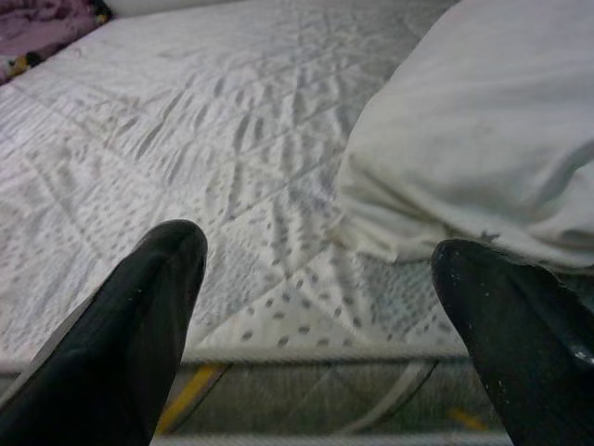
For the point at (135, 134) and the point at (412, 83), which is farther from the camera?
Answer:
the point at (135, 134)
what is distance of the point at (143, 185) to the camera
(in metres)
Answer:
0.46 m
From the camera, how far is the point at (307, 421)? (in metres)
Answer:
0.27 m
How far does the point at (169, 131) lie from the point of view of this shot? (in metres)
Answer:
0.56 m
